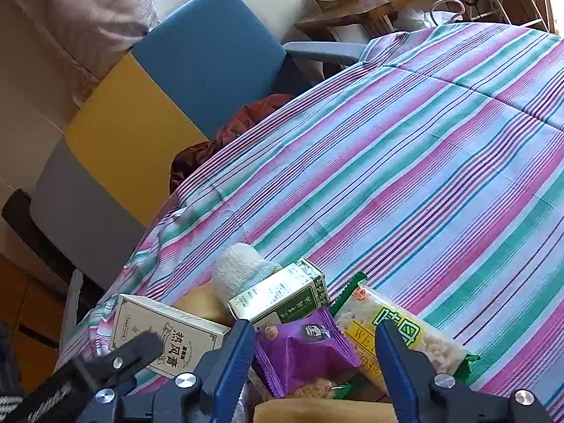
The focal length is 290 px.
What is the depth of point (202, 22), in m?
0.615
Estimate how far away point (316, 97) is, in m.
0.414
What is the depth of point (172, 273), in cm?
36.0
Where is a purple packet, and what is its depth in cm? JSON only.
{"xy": [295, 353], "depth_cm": 16.3}
